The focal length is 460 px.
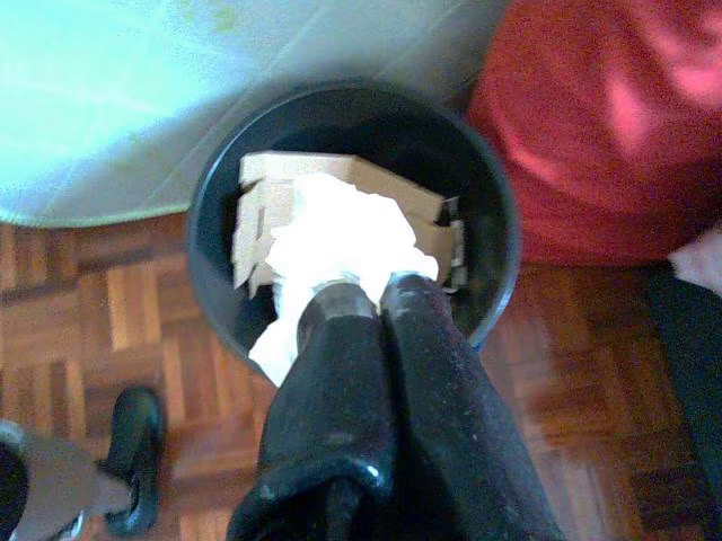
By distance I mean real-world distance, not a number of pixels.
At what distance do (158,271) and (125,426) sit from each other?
0.225 m

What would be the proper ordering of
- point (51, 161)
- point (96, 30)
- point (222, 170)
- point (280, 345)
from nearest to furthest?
point (280, 345) → point (96, 30) → point (222, 170) → point (51, 161)

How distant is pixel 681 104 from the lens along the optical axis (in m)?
0.292

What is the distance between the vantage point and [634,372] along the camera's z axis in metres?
0.644

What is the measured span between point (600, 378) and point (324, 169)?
19.60 inches

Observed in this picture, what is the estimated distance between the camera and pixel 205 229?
1.393 ft

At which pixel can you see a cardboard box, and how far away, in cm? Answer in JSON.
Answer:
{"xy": [282, 171], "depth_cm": 46.3}

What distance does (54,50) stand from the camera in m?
0.367

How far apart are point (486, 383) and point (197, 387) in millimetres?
673

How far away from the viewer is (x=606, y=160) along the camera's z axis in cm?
36.2

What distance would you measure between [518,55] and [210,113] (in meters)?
0.329

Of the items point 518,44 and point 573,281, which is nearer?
point 518,44

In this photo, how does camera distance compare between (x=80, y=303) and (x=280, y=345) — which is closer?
(x=280, y=345)

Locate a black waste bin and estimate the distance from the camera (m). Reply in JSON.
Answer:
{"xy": [216, 192], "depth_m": 0.433}

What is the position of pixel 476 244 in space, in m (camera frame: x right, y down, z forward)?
(0.120, -0.024, 0.455)

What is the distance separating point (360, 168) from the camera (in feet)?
1.532

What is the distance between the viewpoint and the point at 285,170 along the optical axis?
1.520 feet

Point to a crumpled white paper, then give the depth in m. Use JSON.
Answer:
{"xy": [333, 242], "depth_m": 0.102}

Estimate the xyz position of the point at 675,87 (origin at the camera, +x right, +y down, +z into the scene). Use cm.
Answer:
(20.0, -11.5, 28.2)

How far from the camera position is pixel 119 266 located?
0.694 metres
